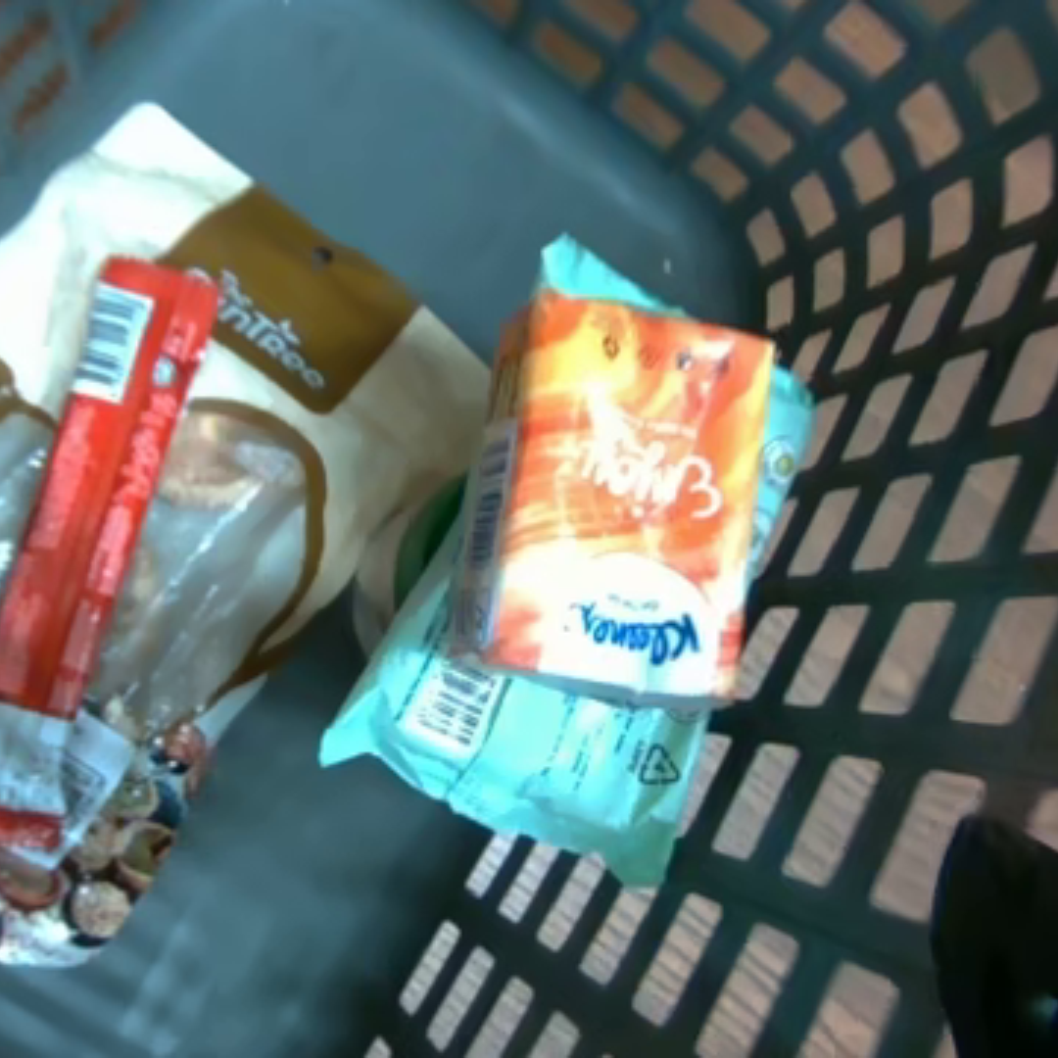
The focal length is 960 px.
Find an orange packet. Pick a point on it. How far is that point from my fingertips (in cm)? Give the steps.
Where the fingertips would meet: at (405, 869), depth ≈ 9.5 cm
Orange packet: at (603, 577), depth ≈ 18.2 cm
Ahead = object depth − fingertip depth = 18.2 − 9.5 = 8.7 cm
Right of the fingertips ≈ 3.7 cm
Down from the fingertips ≈ -2.5 cm
Distance = √(ahead² + right² + down²) = √(8.7² + 3.7² + (-2.5)²) = 9.8 cm
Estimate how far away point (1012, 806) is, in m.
0.151
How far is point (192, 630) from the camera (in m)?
0.268
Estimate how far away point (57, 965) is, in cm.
26.7
